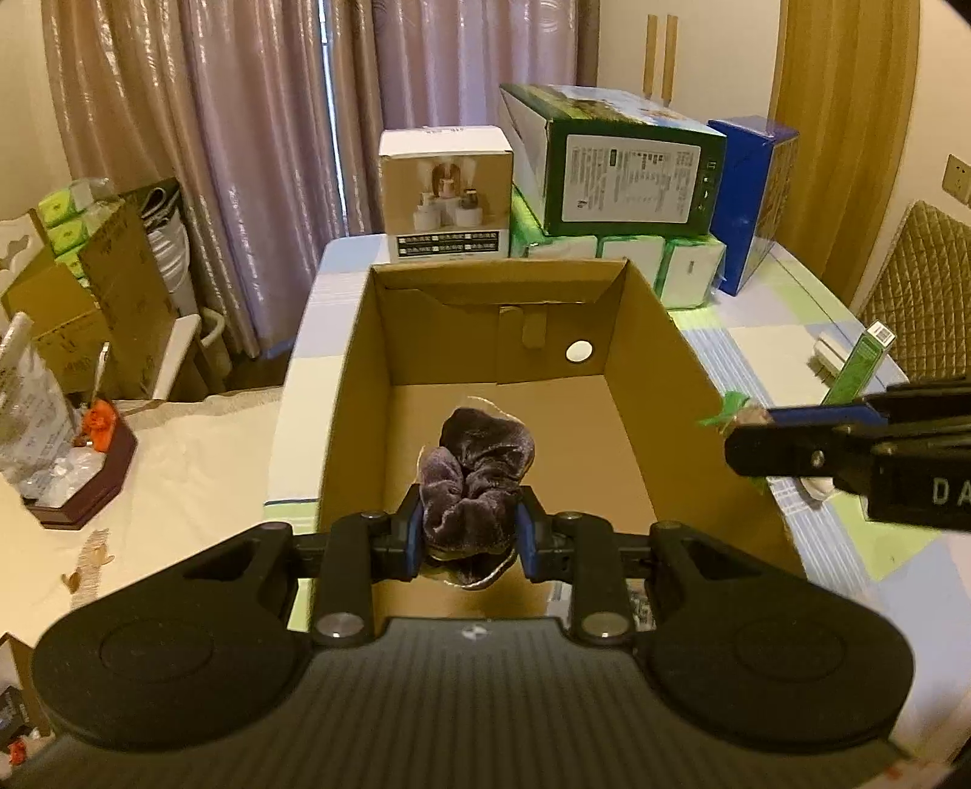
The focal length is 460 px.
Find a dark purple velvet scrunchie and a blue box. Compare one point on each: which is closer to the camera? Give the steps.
Dark purple velvet scrunchie: pixel (479, 479), depth ≈ 14.3 cm
Blue box: pixel (753, 201), depth ≈ 45.6 cm
Compare the depths: 14.3 < 45.6
Closer to the camera: dark purple velvet scrunchie
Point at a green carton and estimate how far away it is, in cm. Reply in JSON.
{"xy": [858, 363], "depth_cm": 32.7}
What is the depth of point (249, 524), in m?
0.603
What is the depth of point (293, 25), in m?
0.931
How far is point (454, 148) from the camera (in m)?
0.410
